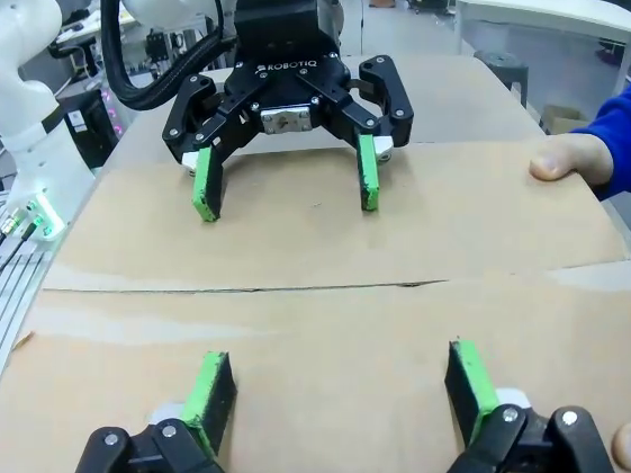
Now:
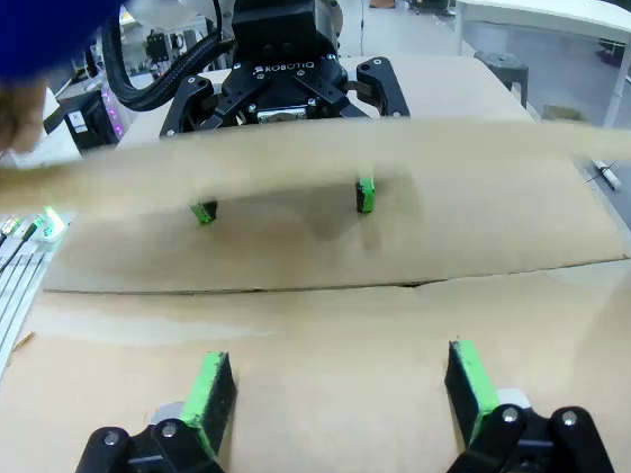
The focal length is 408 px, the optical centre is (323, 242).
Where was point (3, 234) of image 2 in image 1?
[3, 234]
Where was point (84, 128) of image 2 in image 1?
[84, 128]
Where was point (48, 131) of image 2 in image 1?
[48, 130]
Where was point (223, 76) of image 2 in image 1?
[225, 74]
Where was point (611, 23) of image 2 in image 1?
[611, 22]
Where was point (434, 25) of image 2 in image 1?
[434, 24]
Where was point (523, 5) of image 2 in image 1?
[523, 4]
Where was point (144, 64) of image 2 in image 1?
[144, 64]
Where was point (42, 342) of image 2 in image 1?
[41, 342]
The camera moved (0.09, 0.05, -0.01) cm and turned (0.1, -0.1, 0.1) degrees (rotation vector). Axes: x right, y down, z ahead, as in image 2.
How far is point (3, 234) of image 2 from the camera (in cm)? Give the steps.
Same point in image 1: (3, 234)
Lens distortion: too large to triangulate
Estimated depth ≈ 52.8 cm
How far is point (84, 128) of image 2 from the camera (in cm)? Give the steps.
Same point in image 1: (84, 128)
Lens distortion: too large to triangulate
Estimated depth ≈ 159.0 cm
